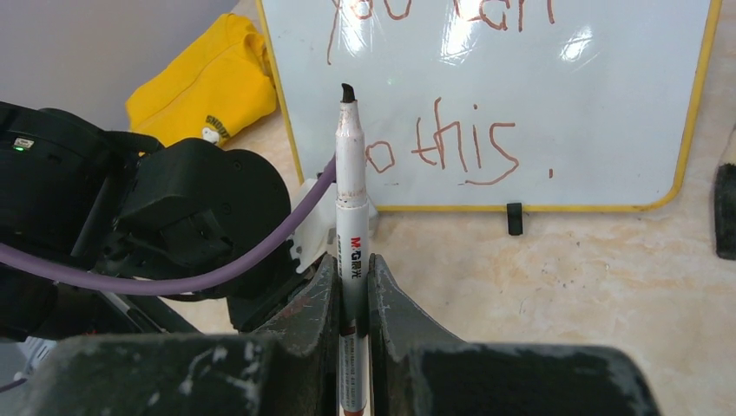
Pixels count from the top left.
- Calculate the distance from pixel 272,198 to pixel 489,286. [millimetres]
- It comes to 232 mm.
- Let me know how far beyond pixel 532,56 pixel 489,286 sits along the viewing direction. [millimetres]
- Something like 62 mm.
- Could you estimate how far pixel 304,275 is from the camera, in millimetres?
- 280 mm.
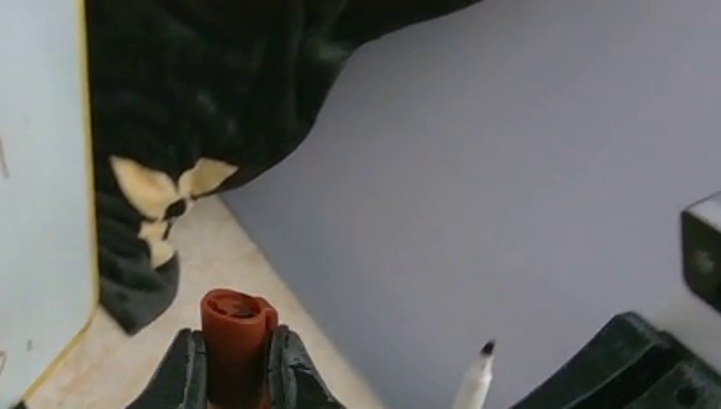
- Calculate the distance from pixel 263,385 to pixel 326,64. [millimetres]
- It comes to 525 mm.
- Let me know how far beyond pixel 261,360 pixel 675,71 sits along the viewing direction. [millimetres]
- Something like 563 mm.
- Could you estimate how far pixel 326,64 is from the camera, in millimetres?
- 645 mm.
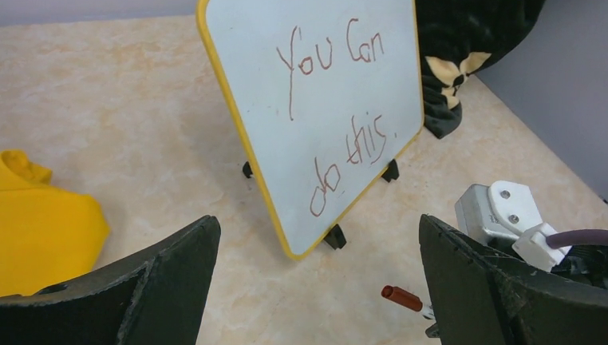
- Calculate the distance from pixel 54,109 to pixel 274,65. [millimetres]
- It comes to 340 mm.
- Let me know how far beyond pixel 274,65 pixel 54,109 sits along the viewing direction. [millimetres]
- Something like 153 mm.
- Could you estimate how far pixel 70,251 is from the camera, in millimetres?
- 323 mm.
